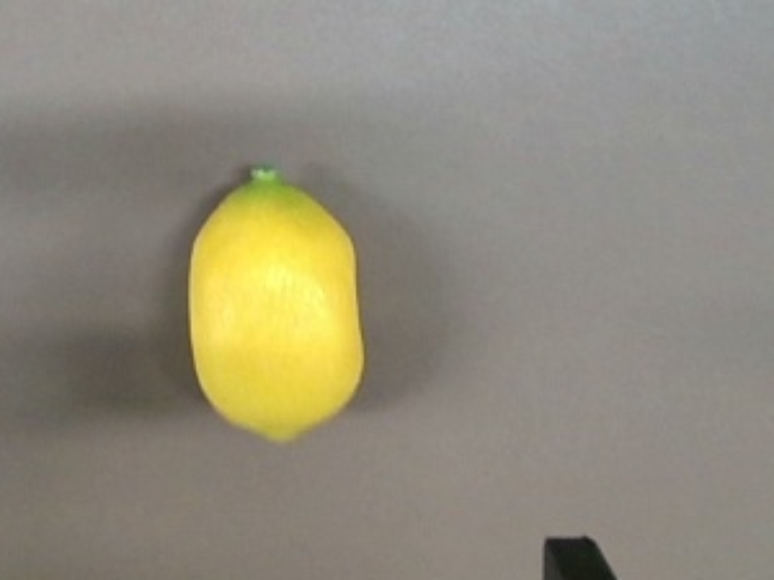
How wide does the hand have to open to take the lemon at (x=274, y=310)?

About 54 millimetres.

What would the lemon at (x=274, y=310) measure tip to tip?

About 90 millimetres.

